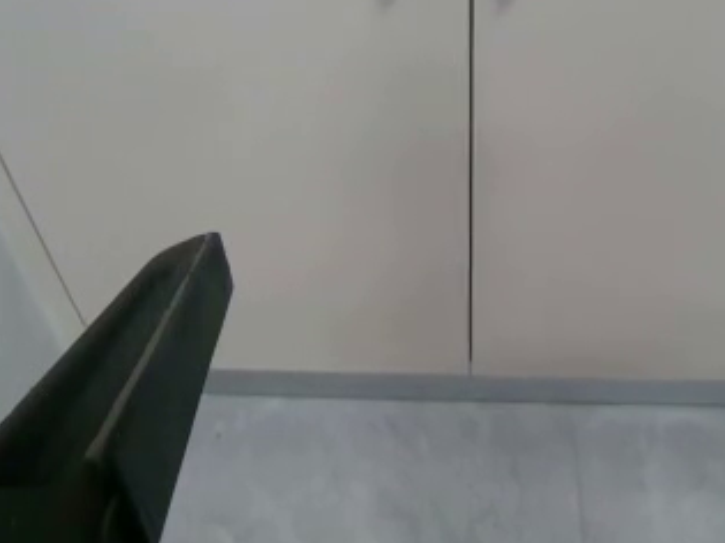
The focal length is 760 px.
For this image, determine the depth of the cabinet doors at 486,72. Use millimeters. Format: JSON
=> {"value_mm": 587}
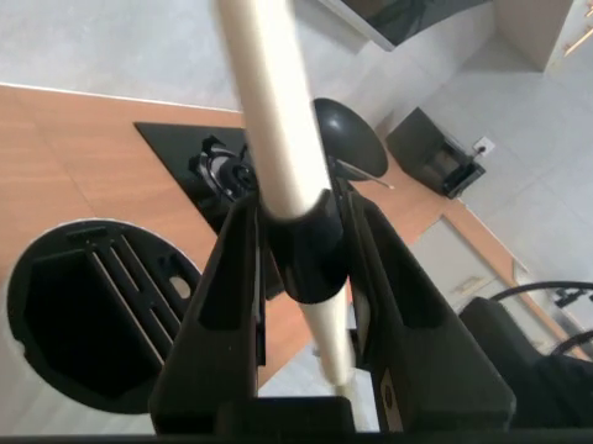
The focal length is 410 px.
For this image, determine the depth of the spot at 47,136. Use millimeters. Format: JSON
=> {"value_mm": 574}
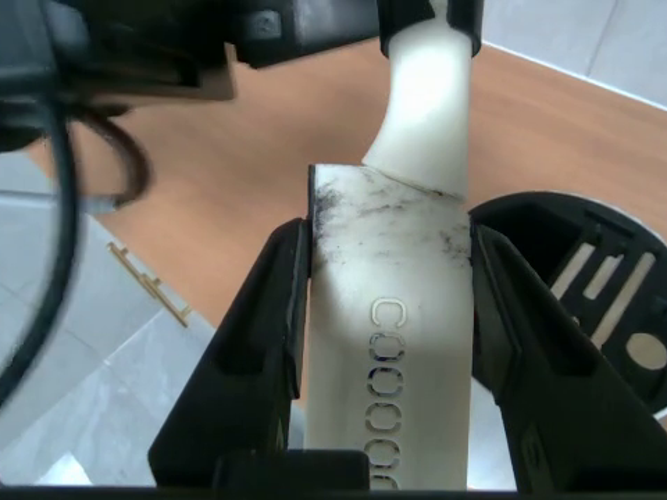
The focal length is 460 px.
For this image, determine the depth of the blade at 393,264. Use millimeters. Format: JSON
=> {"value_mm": 117}
